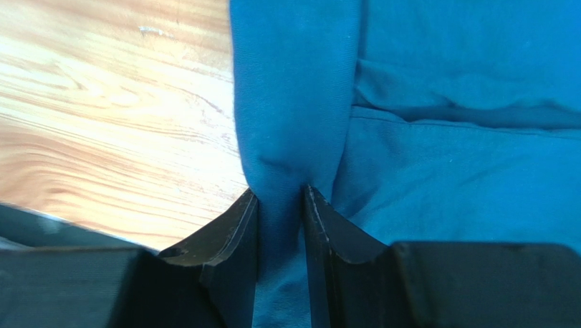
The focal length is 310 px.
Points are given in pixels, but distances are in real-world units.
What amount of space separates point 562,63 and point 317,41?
0.350 feet

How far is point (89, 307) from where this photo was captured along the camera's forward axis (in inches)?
1.19

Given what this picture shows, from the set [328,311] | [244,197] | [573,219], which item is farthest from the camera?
[573,219]

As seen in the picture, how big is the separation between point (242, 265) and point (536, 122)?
147mm

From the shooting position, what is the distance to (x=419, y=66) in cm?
14.3

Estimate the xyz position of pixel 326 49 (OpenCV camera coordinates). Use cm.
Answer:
(1.6, -5.2, 14.0)

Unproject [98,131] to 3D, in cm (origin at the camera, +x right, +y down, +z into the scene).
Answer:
(-10.7, -1.8, 16.8)

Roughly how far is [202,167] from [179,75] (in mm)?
50

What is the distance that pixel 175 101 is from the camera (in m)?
0.161

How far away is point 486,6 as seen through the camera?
5.37 inches

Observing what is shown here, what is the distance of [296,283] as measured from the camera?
0.152 m

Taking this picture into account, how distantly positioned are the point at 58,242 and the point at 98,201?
0.198 feet

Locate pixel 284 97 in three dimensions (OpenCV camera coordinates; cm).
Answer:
(-0.3, -3.0, 14.2)

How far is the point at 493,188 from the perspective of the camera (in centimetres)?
14.8

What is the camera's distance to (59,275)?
3.2 centimetres

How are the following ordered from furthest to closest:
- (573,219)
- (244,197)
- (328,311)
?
1. (573,219)
2. (244,197)
3. (328,311)

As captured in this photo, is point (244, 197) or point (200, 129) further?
point (200, 129)

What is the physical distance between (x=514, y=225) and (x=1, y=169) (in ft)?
0.922

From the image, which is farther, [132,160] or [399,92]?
[132,160]

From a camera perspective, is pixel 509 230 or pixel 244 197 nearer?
pixel 244 197

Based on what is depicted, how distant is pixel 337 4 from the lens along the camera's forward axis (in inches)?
5.45

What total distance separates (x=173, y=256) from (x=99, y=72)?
0.453ft

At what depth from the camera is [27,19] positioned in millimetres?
161
